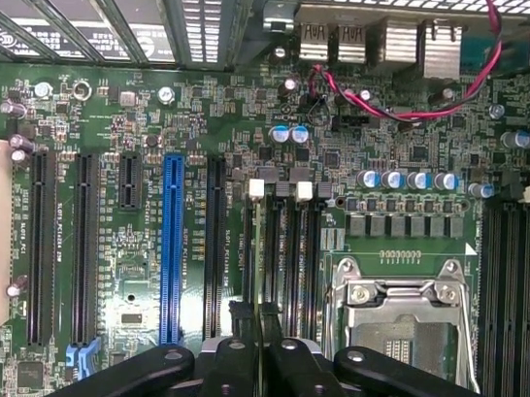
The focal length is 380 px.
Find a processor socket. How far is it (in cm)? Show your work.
Pixel: (413, 318)
Edge pixels: (325, 323), (469, 325)
Size in pixels = √((469 - 325)² + (325 - 323)²) = 144 px
True size ≈ 7.5 cm
Depth = focal length · true size / size in pixels = 380 · 7.5 / 144 = 19.8 cm
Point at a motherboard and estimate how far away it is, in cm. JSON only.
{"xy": [123, 202], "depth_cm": 17.8}
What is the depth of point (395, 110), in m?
0.19
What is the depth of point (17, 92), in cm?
18.1
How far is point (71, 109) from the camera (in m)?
0.18
